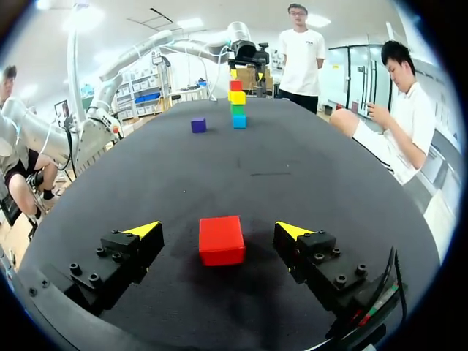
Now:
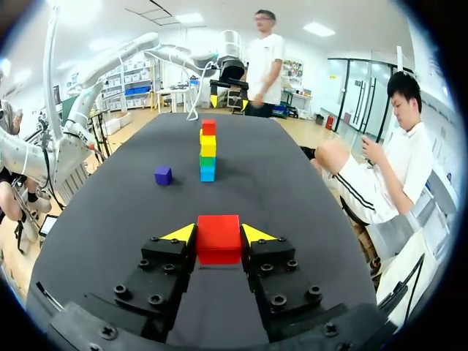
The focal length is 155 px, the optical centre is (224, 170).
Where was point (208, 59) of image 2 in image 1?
[223, 45]
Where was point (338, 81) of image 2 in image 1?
[341, 70]
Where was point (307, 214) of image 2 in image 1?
[334, 145]
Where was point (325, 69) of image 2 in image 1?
[328, 59]
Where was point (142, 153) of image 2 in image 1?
[171, 121]
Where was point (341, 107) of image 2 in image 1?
[347, 95]
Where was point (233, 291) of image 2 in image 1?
[290, 192]
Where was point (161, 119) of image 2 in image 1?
[182, 104]
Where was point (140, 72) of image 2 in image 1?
[147, 80]
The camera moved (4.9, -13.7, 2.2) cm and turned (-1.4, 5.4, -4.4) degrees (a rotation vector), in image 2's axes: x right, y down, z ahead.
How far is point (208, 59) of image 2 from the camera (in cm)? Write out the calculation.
Same point in image 1: (223, 45)
Lens distortion: too large to triangulate
Depth ≈ 50.0 cm
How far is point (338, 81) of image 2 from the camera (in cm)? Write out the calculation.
Same point in image 1: (341, 70)
Lens distortion: too large to triangulate
Depth ≈ 304.3 cm
